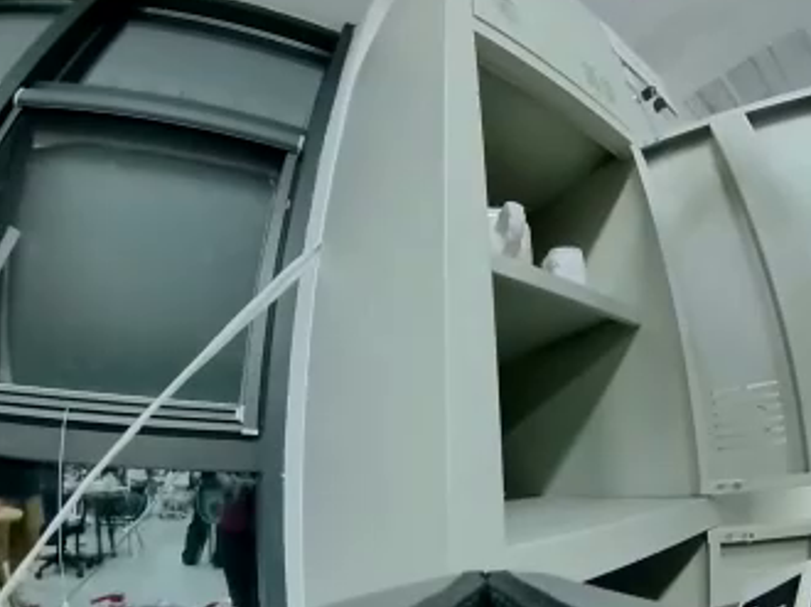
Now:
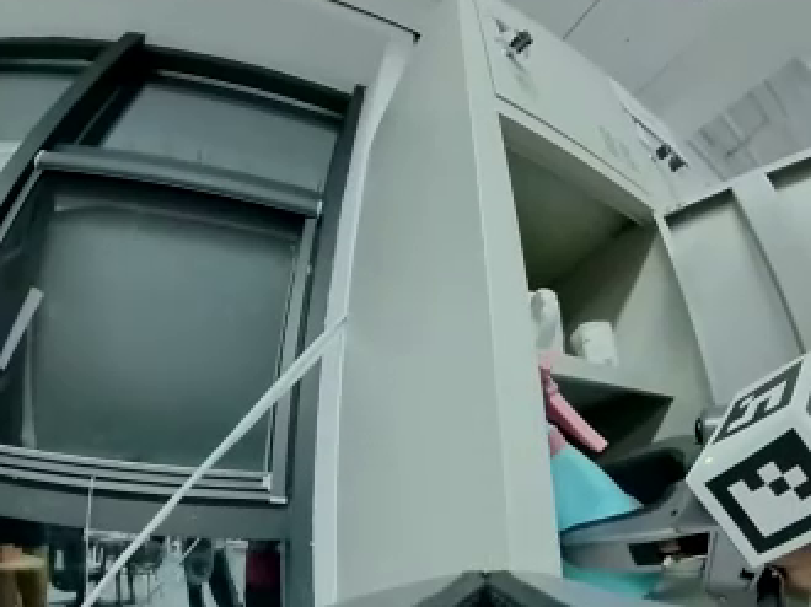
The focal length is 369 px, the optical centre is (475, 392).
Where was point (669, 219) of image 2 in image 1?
[646, 153]
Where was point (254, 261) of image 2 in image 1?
[233, 196]
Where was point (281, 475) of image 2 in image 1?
[254, 406]
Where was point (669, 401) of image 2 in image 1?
[636, 328]
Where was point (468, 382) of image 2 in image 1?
[422, 262]
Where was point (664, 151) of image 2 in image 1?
[649, 92]
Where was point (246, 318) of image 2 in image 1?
[224, 252]
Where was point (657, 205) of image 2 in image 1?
[635, 137]
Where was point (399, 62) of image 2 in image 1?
[387, 0]
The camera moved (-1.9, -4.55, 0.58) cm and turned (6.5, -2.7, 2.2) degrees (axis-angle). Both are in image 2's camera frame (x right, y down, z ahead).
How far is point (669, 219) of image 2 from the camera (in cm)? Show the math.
In image 1: (646, 153)
Lens distortion: too large to triangulate
Estimated depth ≈ 41.5 cm
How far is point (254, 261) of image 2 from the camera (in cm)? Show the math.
In image 1: (233, 196)
Lens distortion: too large to triangulate
Estimated depth ≈ 92.2 cm
